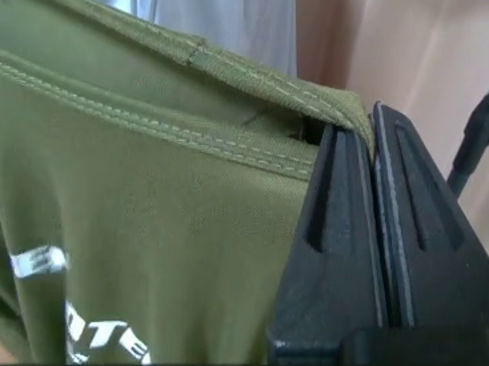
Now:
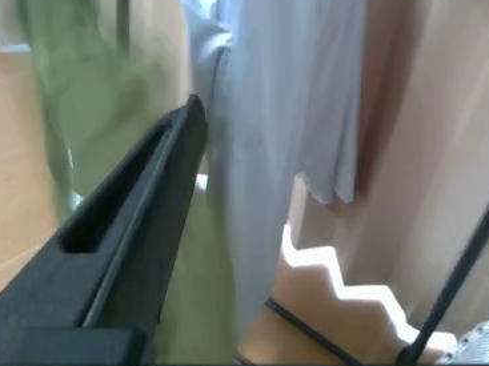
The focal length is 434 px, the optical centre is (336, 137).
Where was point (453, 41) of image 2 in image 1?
[390, 39]
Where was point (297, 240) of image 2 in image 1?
hidden
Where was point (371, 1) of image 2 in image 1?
[303, 0]
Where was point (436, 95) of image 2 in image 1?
[376, 92]
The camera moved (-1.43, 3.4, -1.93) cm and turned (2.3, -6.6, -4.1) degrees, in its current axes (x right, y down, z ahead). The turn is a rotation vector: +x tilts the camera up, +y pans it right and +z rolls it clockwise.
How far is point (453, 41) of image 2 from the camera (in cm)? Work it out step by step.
Same point in image 1: (390, 39)
Lens distortion: small
With the camera's turn undone = (390, 39) rotated by (-2.3, 6.6, 4.1) degrees = (447, 61)
Parallax in y = 61 − 41 = 20 px
Pixels from centre = 61 − 137 = -76 px
Depth = (focal length × move down − pixels from centre × move ahead) ÷ parallax = (434 × 3.4 − (-76) × (-1.93)) ÷ 20 = (1475.6 − 146.68) ÷ 20 = 1328.92 ÷ 20 = 66.4 cm
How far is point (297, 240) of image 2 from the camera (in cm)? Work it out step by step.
Same point in image 1: hidden, so can't triangulate
Depth ≈ 112.0 cm
